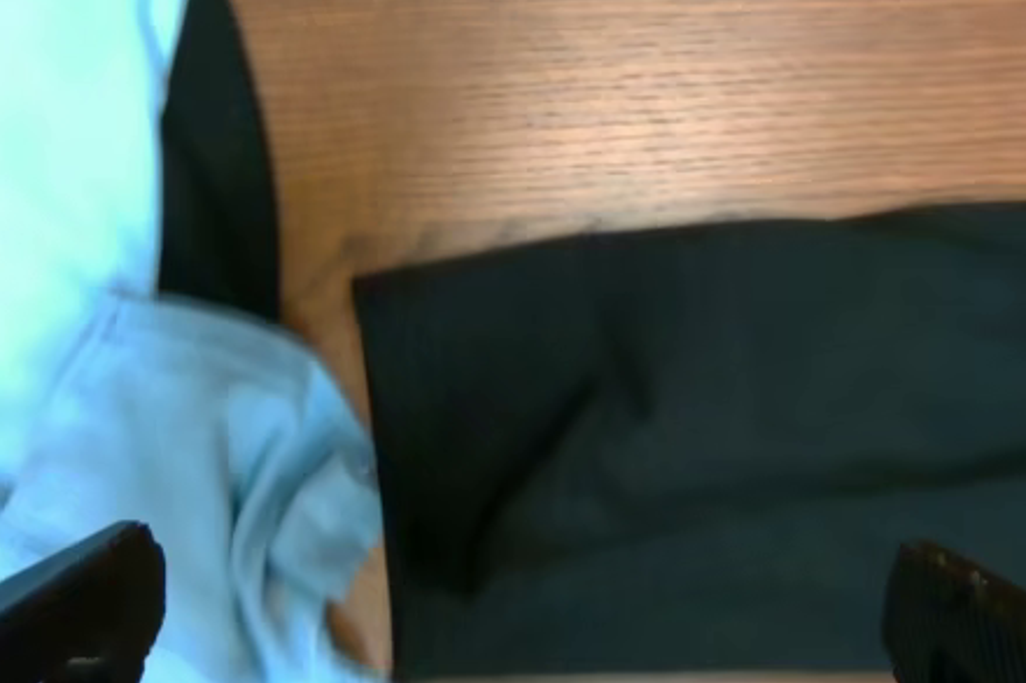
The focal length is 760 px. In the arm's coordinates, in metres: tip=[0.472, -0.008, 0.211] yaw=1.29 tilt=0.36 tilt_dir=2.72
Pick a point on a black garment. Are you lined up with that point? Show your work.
Black garment: pixel (700, 409)
Spot straight below the gripper: (499, 335)
Gap right in the image ≈ 0.080 m
Gap up in the image ≈ -0.030 m
Image right, in the arm's axes = (cos(yaw), sin(yaw)) = (cos(1.29), sin(1.29)) = (0.277, 0.961)
Image up, in the arm's axes = (-sin(yaw), cos(yaw)) = (-0.961, 0.277)
Move = gap right × image right + gap up × image up = 0.080 × (0.277, 0.961) + (-0.030) × (-0.961, 0.277) = (0.051, 0.069) m
New position = tip + move = (0.472, -0.008) + (0.051, 0.069) = (0.523, 0.061) m
Length of the move = √(0.051² + 0.069²) = 0.086 m
Lined up (within 0.02 m)? 0.086 ≥ 0.02, so no
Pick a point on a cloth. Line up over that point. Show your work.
Cloth: pixel (22, 404)
Spot straight below the gripper: (499, 335)
Gap right in the image ≈ -0.167 m
Gap up in the image ≈ -0.020 m
Image right, in the arm's axes = (cos(yaw), sin(yaw)) = (cos(1.29), sin(1.29)) = (0.277, 0.961)
Image up, in the arm's axes = (-sin(yaw), cos(yaw)) = (-0.961, 0.277)
Move = gap right × image right + gap up × image up = -0.167 × (0.277, 0.961) + (-0.020) × (-0.961, 0.277) = (-0.027, -0.166) m
New position = tip + move = (0.472, -0.008) + (-0.027, -0.166) = (0.445, -0.174) m
Length of the move = √((-0.027)² + (-0.166)²) = 0.168 m
Lined up already (within 0.02 m)? 0.168 ≥ 0.02, so no
